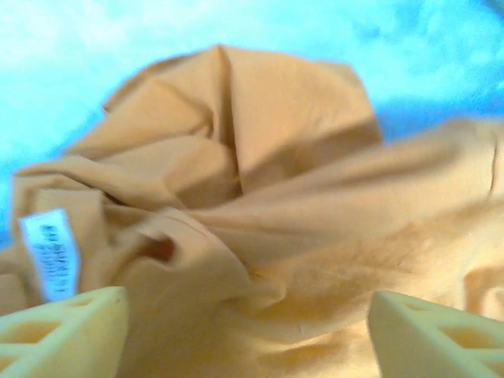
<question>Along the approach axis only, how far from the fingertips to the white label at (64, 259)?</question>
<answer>Still 4.2 centimetres.</answer>
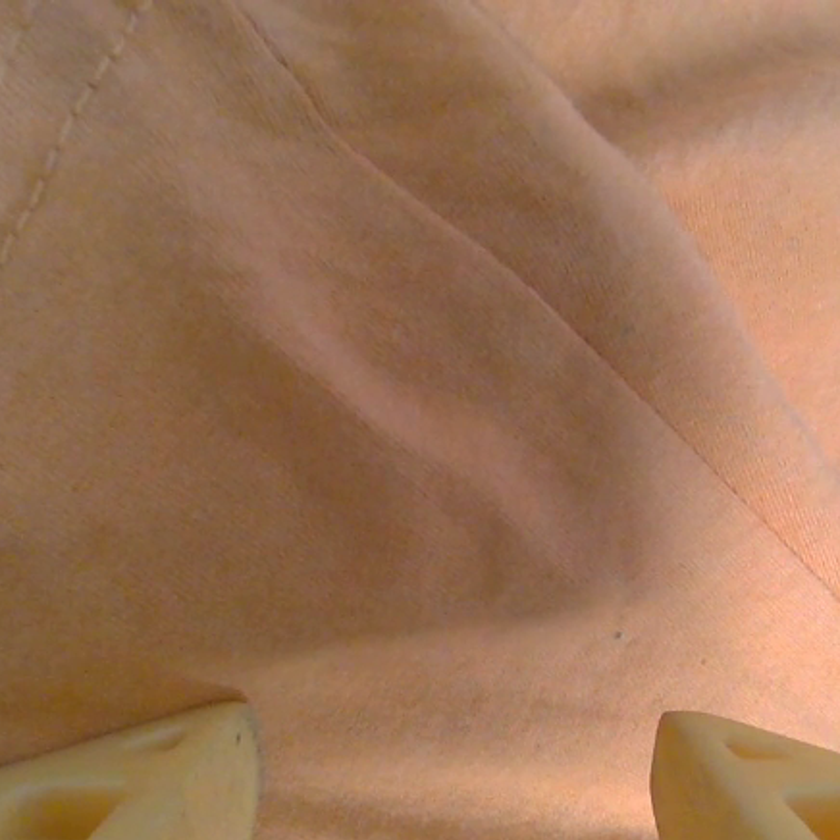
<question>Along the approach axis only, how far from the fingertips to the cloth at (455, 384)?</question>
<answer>Still 2.9 centimetres.</answer>
